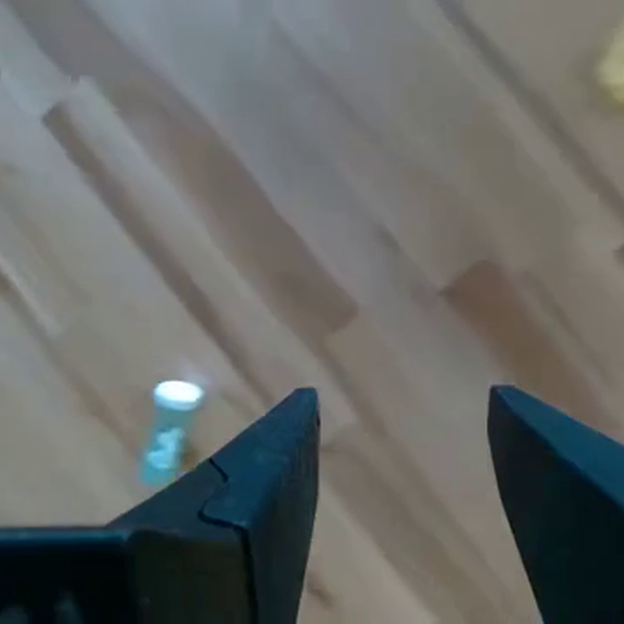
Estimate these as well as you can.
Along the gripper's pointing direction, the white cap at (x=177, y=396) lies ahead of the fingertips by 220 mm.
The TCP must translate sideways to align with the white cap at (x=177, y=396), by 127 mm to the left.
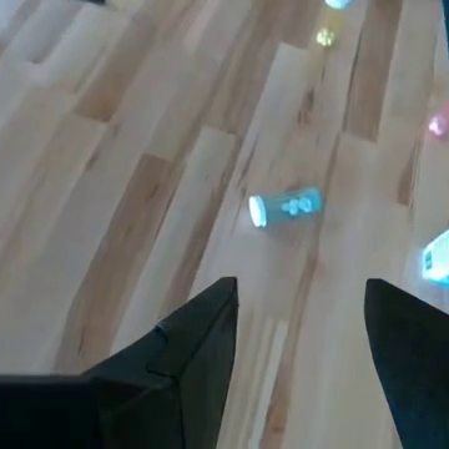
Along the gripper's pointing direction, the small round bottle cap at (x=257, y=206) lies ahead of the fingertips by 252 mm.
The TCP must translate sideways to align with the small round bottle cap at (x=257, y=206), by 24 mm to the left.
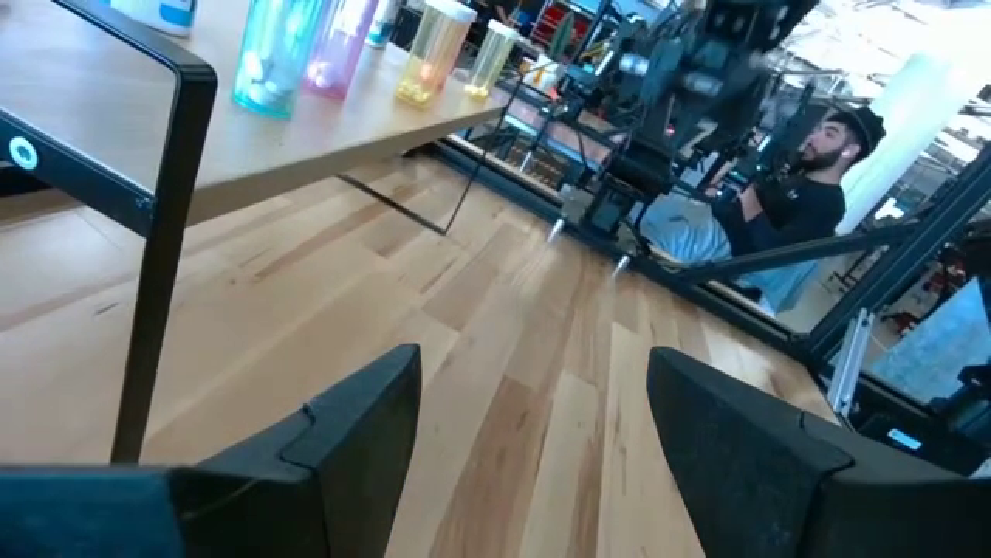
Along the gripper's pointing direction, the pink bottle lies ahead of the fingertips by 162 mm.
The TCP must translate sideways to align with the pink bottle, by 82 mm to the left.
